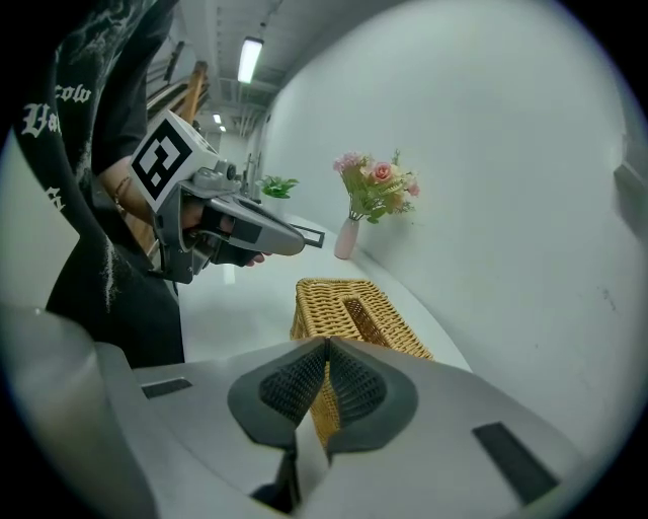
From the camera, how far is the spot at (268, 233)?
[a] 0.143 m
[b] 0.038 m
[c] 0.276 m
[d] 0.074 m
[a]
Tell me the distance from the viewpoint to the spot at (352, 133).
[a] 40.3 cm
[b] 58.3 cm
[b]
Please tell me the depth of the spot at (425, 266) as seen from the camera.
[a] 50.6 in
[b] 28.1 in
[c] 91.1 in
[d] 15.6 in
[d]
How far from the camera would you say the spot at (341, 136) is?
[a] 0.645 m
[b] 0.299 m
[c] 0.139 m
[a]
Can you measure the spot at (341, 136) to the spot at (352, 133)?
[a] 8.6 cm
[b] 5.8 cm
[a]
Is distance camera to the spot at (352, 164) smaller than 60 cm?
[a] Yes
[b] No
[a]
